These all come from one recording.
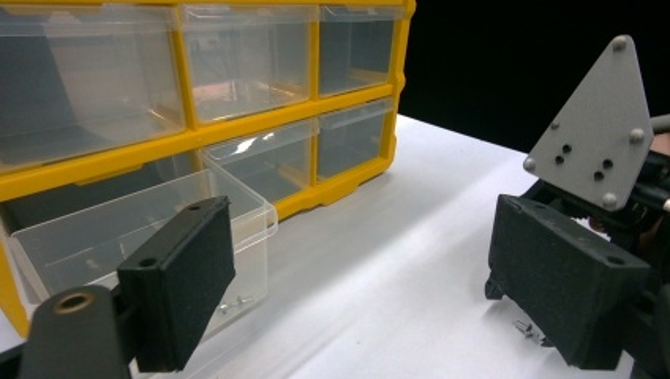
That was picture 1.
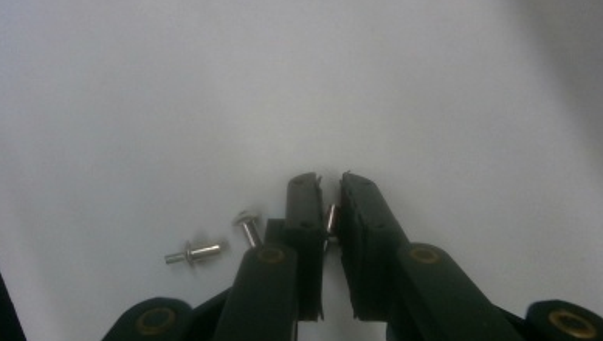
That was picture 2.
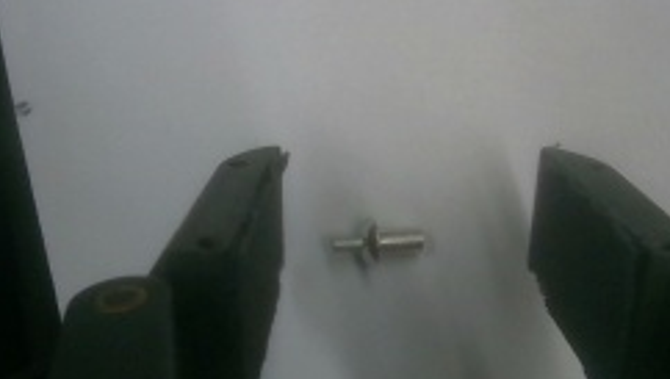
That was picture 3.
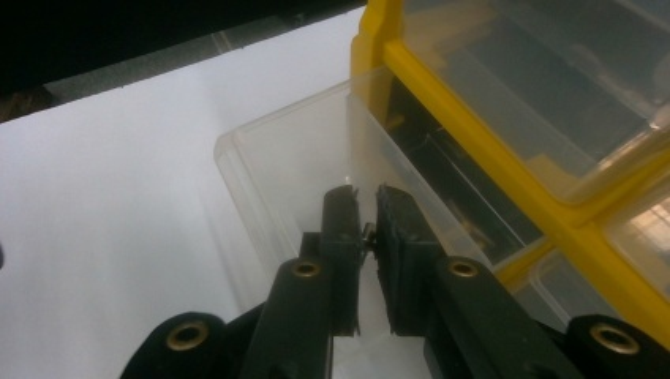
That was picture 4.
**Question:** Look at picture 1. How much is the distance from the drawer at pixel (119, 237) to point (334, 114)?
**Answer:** 21.7 cm

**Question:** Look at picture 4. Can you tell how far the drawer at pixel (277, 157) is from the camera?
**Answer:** 19.7 cm

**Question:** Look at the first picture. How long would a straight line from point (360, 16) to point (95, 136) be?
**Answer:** 24.1 cm

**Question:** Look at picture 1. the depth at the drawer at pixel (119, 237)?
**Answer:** 21.3 cm

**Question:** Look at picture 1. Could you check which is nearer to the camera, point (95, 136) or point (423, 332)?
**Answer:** Point (95, 136)

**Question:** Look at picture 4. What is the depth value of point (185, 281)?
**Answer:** 23.4 cm

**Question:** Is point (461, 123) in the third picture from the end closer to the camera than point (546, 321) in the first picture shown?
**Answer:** No

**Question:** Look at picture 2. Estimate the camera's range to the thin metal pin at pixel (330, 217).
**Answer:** 9.4 cm

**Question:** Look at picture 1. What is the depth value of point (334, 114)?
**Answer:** 34.7 cm

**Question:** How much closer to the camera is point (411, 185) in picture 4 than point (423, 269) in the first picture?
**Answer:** 14.8 cm

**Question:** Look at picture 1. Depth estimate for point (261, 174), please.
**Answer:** 32.1 cm

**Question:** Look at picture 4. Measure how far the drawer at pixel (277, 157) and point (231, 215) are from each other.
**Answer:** 8.6 cm

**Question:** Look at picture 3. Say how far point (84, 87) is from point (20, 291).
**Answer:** 4.2 cm

